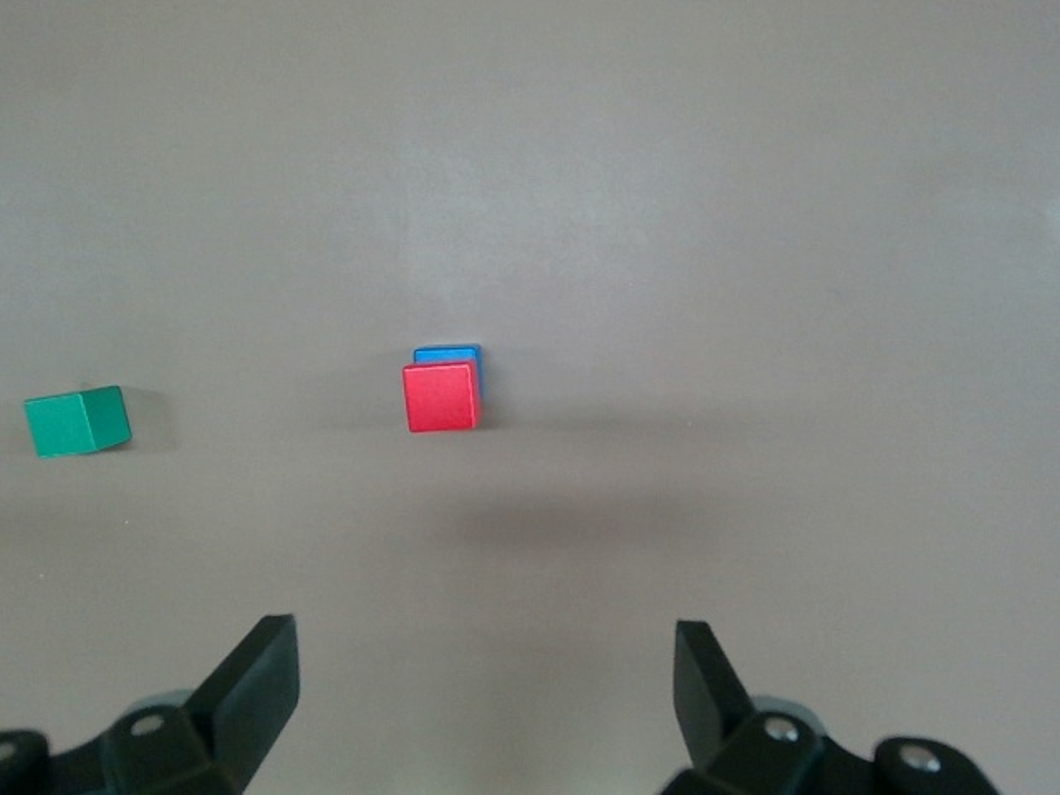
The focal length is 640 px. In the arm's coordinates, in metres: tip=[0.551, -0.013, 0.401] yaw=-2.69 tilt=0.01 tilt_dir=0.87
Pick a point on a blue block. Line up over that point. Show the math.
Blue block: pixel (428, 355)
Where the gripper would land: (523, 412)
Gap right in the image ≈ -0.074 m
Gap up in the image ≈ 0.054 m
Image right, in the arm's axes = (cos(yaw), sin(yaw)) = (cos(-2.69), sin(-2.69)) = (-0.900, -0.436)
Image up, in the arm's axes = (-sin(yaw), cos(yaw)) = (0.436, -0.900)
Move = gap right · image right + gap up · image up = -0.074 · (-0.900, -0.436) + 0.054 · (0.436, -0.900) = (0.090, -0.016) m
New position = tip + move = (0.551, -0.013) + (0.090, -0.016) = (0.641, -0.029) m
Distance to move = √(0.090² + (-0.016)²) = 0.091 m
Lined up already (within 0.02 m)? 0.091 ≥ 0.02, so no
